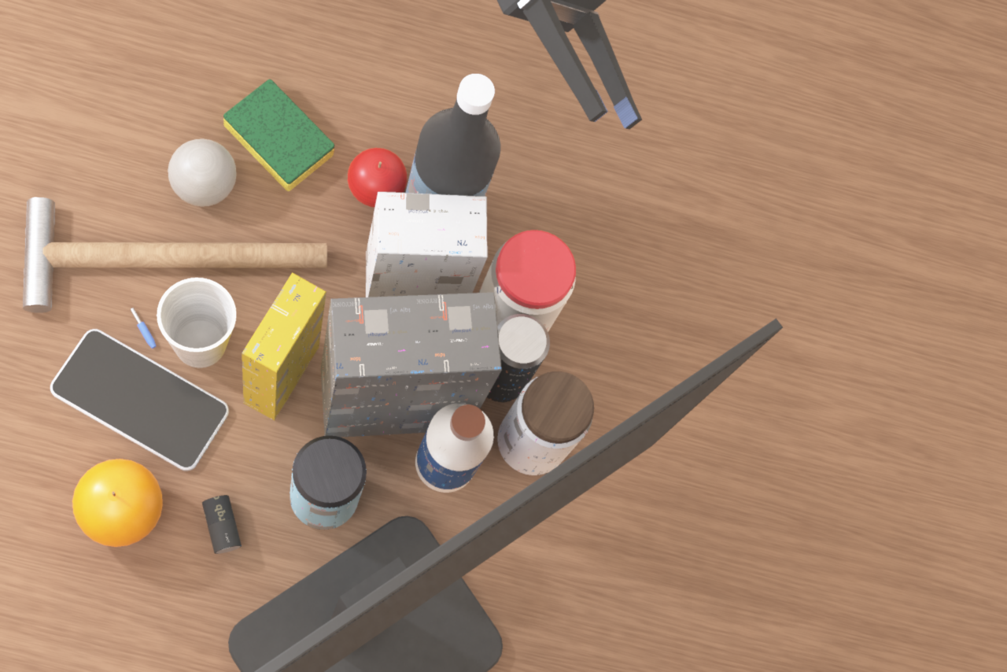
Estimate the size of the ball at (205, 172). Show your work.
Physical span ~ 6.4 cm
Opposite edges: (168, 172), (235, 172)
Span in pixels = 235 - 168 = 67 px
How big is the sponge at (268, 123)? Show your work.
Physical span ~ 10.4 cm
Opposite edges: (244, 98), (314, 171)
Span in pixels = sqrt((314 - 244)**2 + (171 - 98)**2) = 101 px
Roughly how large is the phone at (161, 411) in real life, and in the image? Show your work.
Physical span ~ 15.9 cm
Opposite edges: (69, 358), (212, 441)
Span in pixels = sqrt((212 - 69)**2 + (441 - 358)**2) = 165 px
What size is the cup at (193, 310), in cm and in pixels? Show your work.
Physical span ~ 7.8 cm
Opposite edges: (175, 284), (223, 353)
Span in pixels = sqrt((223 - 175)**2 + (353 - 284)**2) = 84 px
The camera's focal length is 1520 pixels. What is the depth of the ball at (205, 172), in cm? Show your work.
Depth = focal length * physical span / span in pixels = 1520 * 6.4 / 67 = 145.2 cm
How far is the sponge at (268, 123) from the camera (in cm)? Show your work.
Depth = focal length * physical span / span in pixels = 1520 * 10.4 / 101 = 156.5 cm
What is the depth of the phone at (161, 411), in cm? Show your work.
Depth = focal length * physical span / span in pixels = 1520 * 15.9 / 165 = 146.5 cm
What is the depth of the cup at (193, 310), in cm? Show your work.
Depth = focal length * physical span / span in pixels = 1520 * 7.8 / 84 = 141.1 cm
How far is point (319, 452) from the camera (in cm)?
135.9
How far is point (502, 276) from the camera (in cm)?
141.2
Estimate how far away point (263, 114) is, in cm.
155.0
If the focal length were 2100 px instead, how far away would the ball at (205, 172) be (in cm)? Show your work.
Depth = focal length * physical span / span in pixels = 2100 * 6.4 / 67 = 200.6 cm
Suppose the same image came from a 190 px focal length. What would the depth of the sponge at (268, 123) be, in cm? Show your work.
Depth = focal length * physical span / span in pixels = 190 * 10.4 / 101 = 19.6 cm
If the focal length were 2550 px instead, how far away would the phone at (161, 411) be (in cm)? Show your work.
Depth = focal length * physical span / span in pixels = 2550 * 15.9 / 165 = 245.7 cm
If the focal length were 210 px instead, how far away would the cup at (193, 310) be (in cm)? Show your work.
Depth = focal length * physical span / span in pixels = 210 * 7.8 / 84 = 19.5 cm
